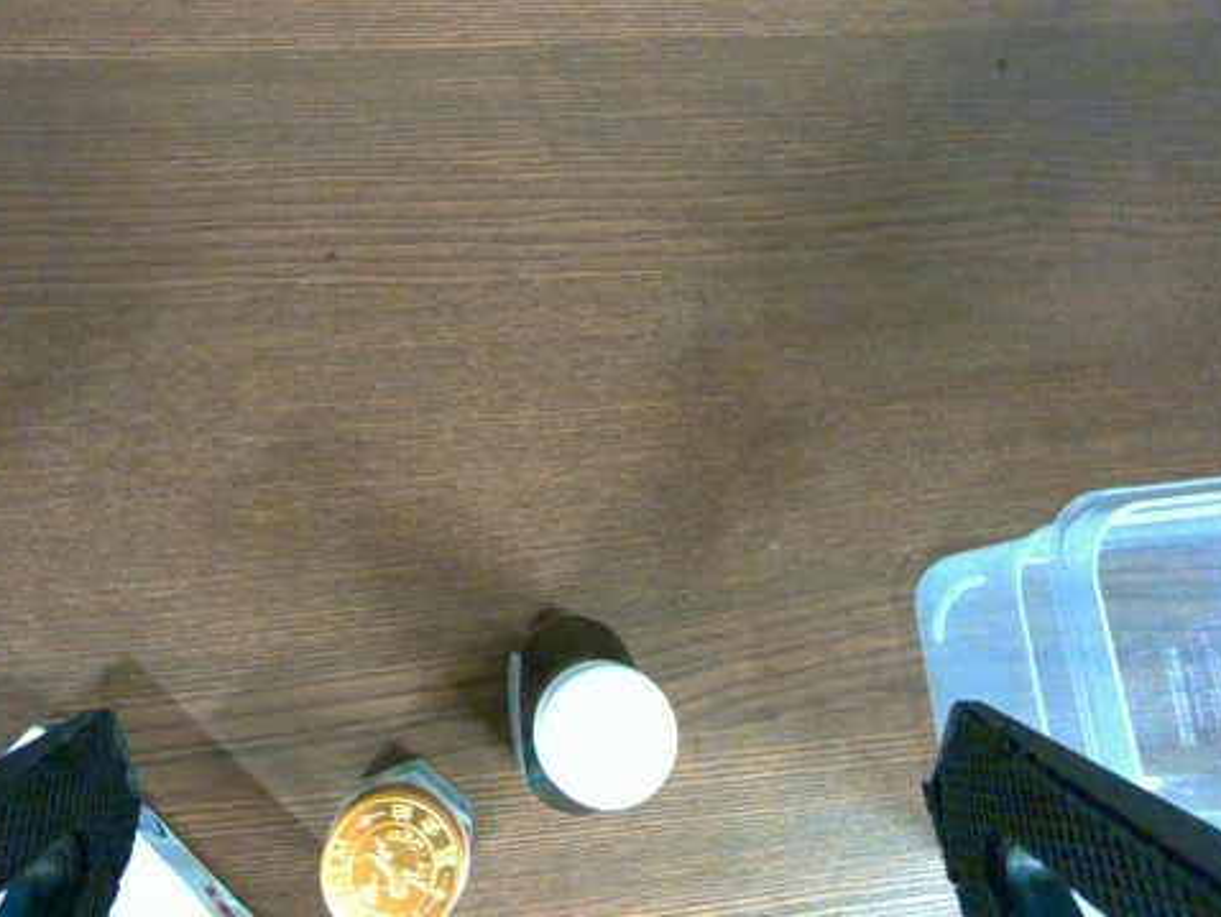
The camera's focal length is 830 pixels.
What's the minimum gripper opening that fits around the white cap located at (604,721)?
3.0 cm.
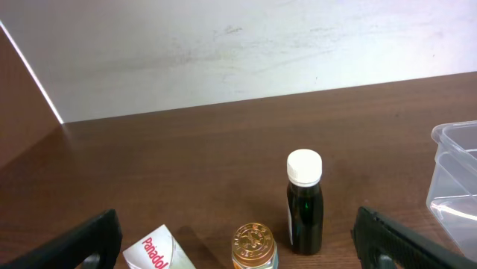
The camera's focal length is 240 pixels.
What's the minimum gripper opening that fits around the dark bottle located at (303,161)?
3.1 cm.
